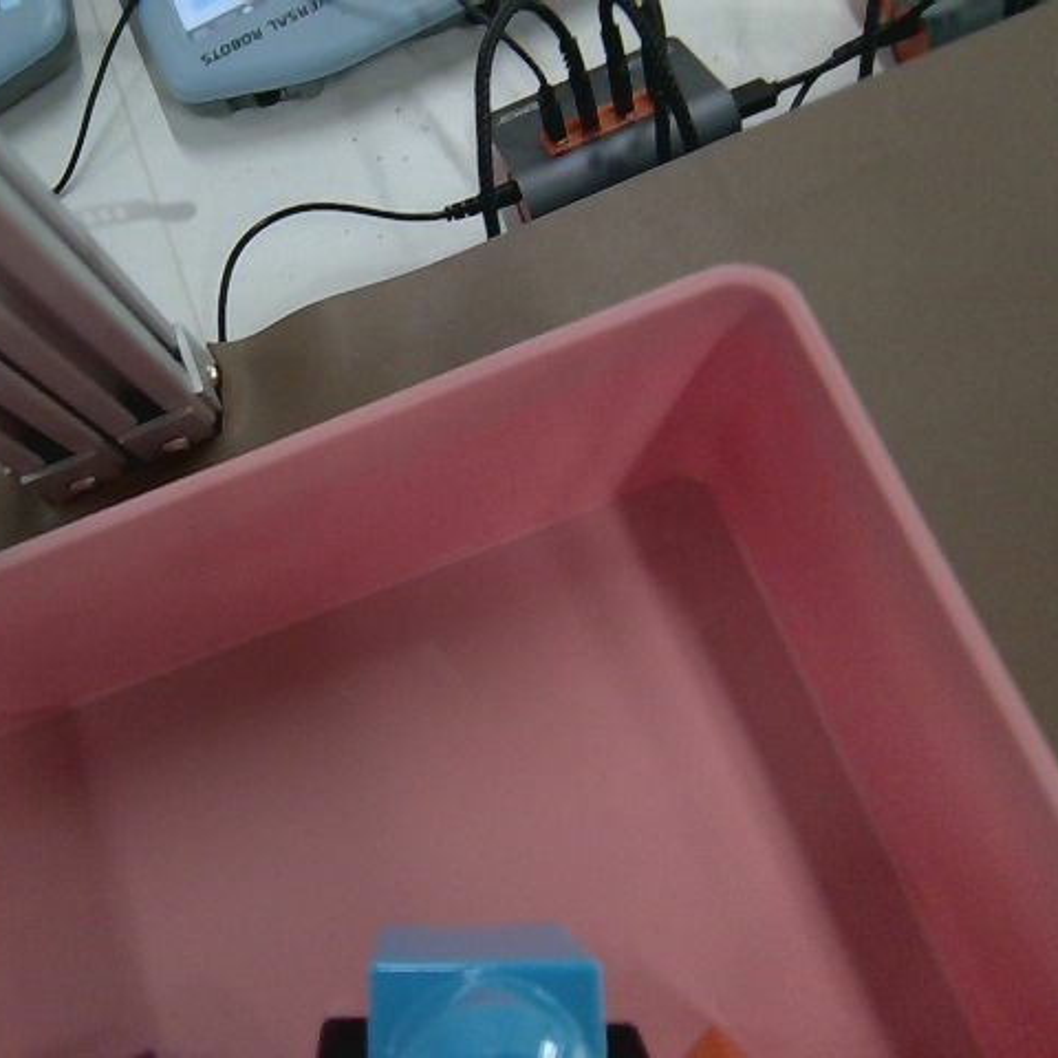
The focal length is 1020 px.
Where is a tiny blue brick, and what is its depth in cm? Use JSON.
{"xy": [455, 990], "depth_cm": 12.5}
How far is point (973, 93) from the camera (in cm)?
31.9
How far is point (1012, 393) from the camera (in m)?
0.292
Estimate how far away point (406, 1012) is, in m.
0.126
